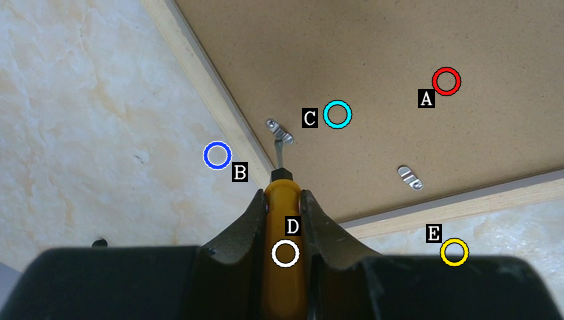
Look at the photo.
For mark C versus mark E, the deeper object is mark E.
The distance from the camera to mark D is 10.1 cm.
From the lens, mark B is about 23.7 cm away.
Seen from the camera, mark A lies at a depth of 16.2 cm.
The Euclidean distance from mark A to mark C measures 6.5 cm.
